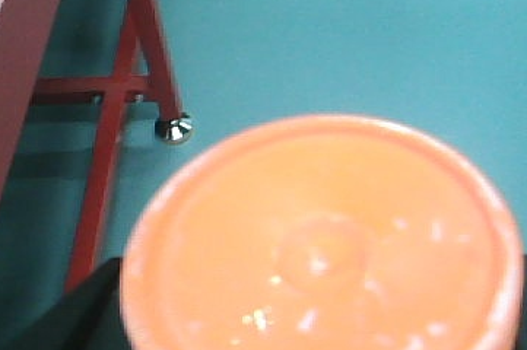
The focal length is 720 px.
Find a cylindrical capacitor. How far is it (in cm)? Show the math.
Position in the image: (323, 277)
Edge pixels: (120, 297), (521, 297)
Apparent size = 521 − 120 = 401 px
True size ≈ 5.3 cm
Distance from the camera = focal length × true size / apparent size = 720 × 5.3 / 401 = 9.5 cm
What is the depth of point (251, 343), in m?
0.091
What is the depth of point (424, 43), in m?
1.644
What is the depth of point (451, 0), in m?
1.739
